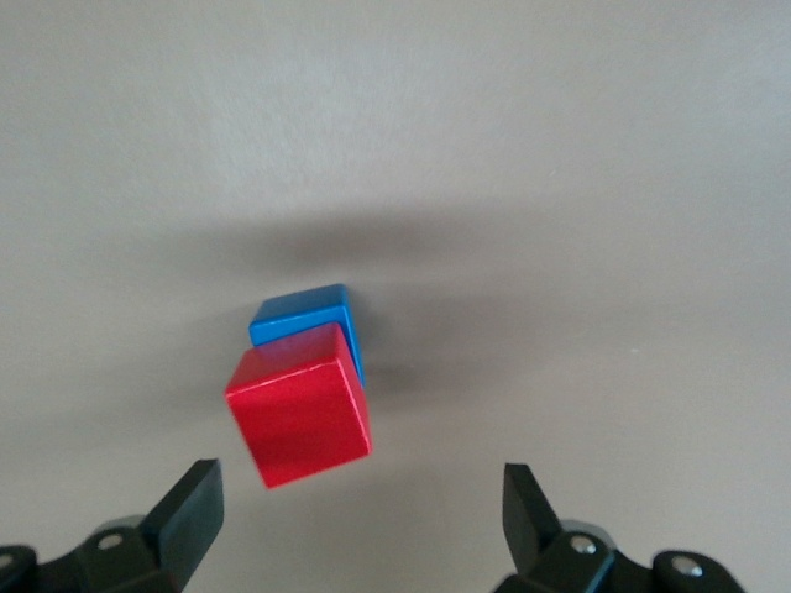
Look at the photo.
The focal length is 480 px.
- Looking through the wrist camera, do I go up or down to face the blue cube at x=284, y=315 head-on?
- Up.
- The blue cube at x=284, y=315, left of the hand or right of it?
- Left.
- Please say distance from gripper finger tip until the red block at x=294, y=395. Round it.
- 0.05 meters.
- How far in front of the tool tip does the blue cube at x=284, y=315 sit along the approach axis, ignoring sideways offset? Round it.
- 0.08 meters.
